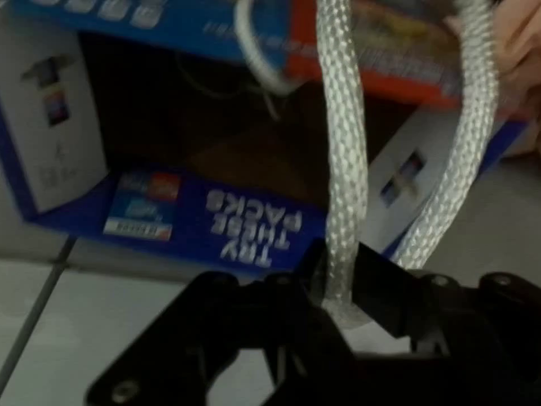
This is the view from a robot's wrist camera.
**Question:** Say the depth of the spot at <174, 225>.
[A] 61 centimeters
[B] 42 centimeters
[C] 30 centimeters
[D] 21 centimeters
**Answer:** [C] 30 centimeters

**Question:** am i right that the spot at <128, 292> is further from camera than the spot at <269, 44>
[A] No
[B] Yes
**Answer:** [B] Yes

**Question:** Of the two, the spot at <158, 235> and the spot at <41, 103>, which is closest to the camera?
[A] the spot at <158, 235>
[B] the spot at <41, 103>
**Answer:** [B] the spot at <41, 103>

**Question:** Need depth of the spot at <143, 174> from the camera.
[A] 32 centimeters
[B] 78 centimeters
[C] 50 centimeters
[D] 120 centimeters
**Answer:** [A] 32 centimeters

**Question:** What's the range from the camera to the spot at <29, 213>?
[A] 13 centimeters
[B] 27 centimeters
[C] 9 centimeters
[D] 19 centimeters
**Answer:** [B] 27 centimeters

